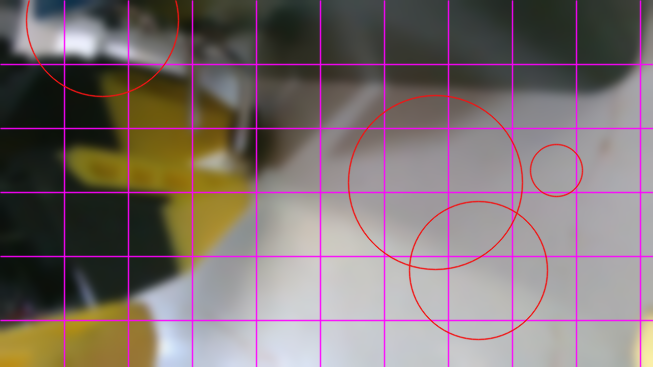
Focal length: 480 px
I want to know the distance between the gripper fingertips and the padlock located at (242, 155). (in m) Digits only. 0.129
